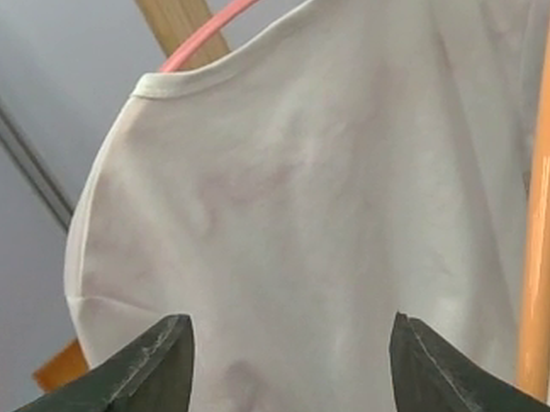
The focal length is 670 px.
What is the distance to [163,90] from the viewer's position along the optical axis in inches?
15.44

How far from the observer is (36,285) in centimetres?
103.6

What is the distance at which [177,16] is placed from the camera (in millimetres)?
481

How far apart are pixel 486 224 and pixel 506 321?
3.76 inches

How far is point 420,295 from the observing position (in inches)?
20.95

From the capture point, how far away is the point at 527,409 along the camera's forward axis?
87 mm

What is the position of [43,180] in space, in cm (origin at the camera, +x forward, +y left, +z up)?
(103.2, 35.2, 3.7)

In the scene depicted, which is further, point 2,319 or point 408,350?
point 2,319

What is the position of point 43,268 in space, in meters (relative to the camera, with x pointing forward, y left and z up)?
(1.046, 0.360, -0.099)

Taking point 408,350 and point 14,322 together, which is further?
point 14,322

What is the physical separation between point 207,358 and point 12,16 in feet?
1.930

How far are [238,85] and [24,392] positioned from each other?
2.570ft

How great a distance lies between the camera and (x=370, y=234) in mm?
497

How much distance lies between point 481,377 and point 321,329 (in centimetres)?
41.0

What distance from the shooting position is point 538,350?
0.227 metres

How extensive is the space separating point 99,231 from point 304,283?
0.160m

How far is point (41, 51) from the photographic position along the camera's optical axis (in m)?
0.866

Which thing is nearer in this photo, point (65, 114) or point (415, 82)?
point (415, 82)

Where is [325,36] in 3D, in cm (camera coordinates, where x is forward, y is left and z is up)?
(42.8, -3.2, 10.7)

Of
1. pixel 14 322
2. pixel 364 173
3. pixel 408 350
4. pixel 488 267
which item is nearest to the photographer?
pixel 408 350

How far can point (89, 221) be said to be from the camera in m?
0.392

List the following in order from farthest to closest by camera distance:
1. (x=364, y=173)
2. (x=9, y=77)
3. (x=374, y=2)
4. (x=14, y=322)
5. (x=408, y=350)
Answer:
(x=14, y=322) → (x=9, y=77) → (x=364, y=173) → (x=374, y=2) → (x=408, y=350)

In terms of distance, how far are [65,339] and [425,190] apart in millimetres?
769
